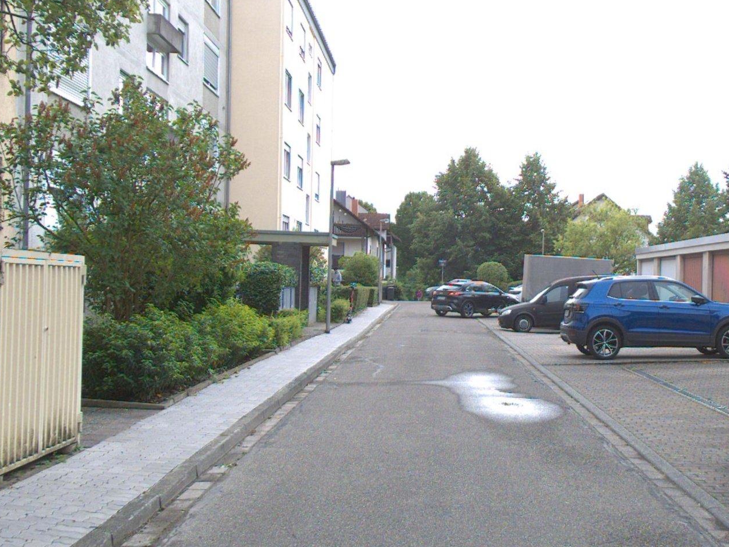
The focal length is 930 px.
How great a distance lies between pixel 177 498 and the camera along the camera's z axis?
6.92m

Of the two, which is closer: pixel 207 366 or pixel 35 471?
pixel 35 471

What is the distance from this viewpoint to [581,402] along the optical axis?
1178 cm

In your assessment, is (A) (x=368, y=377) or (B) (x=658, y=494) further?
(A) (x=368, y=377)

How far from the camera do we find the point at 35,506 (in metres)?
6.04

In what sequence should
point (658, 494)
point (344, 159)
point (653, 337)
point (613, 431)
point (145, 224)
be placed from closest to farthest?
point (658, 494) < point (613, 431) < point (145, 224) < point (653, 337) < point (344, 159)

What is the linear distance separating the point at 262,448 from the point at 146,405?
1977 millimetres

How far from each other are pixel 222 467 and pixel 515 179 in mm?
66701

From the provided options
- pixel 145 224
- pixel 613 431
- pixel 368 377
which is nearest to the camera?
pixel 613 431

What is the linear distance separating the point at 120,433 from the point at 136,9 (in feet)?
12.1

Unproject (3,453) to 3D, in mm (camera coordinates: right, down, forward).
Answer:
(-2453, 1167, 6581)

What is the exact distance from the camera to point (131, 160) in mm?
11577

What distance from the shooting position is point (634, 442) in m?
8.87

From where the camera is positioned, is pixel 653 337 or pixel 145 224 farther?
pixel 653 337

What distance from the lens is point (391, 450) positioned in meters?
8.45

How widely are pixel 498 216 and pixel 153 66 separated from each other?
1832 inches

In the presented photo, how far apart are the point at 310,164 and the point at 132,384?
118 feet

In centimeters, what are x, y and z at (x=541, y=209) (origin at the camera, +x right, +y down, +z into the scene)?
(1333, -458, 6937)

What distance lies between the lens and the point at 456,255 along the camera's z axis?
2740 inches

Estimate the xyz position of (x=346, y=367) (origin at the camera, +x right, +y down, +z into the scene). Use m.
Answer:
(-0.30, 1.60, 16.67)

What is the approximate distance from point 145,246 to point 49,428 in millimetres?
5041

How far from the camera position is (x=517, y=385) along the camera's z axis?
1356 centimetres

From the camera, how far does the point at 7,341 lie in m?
6.68
